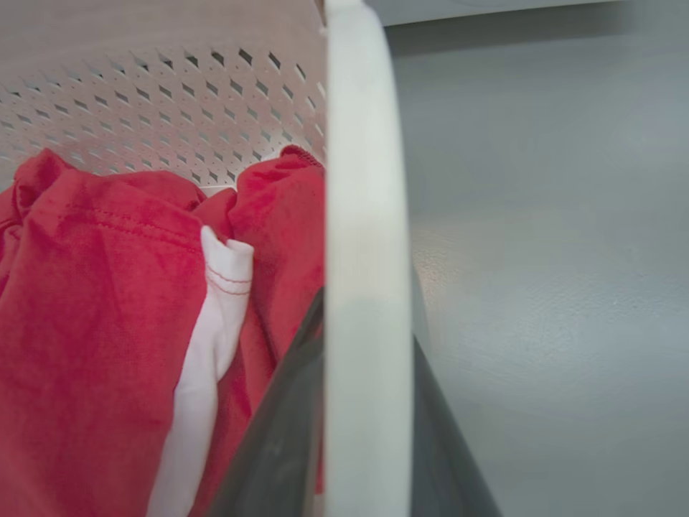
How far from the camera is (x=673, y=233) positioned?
167mm

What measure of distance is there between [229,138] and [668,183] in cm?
23.2

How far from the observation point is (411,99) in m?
0.23

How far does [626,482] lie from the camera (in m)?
0.14

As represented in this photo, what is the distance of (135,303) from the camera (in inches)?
6.24

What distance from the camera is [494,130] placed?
20.9 cm

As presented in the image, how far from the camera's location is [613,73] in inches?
7.77

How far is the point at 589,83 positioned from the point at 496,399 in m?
0.19

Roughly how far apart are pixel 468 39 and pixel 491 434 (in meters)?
0.23

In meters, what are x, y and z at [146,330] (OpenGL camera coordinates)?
(-0.086, -0.031, -0.156)

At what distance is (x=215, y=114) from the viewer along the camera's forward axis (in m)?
0.18

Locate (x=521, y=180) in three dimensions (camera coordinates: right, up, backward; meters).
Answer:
(0.100, 0.044, -0.197)

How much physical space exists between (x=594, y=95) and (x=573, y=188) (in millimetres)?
59

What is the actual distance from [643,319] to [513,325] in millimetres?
61

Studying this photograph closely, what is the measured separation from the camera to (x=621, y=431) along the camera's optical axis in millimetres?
150

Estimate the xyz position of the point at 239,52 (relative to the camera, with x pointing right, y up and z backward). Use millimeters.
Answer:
(-43, 85, -154)

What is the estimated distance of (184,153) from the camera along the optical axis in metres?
0.20

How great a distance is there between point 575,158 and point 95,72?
24.6 cm
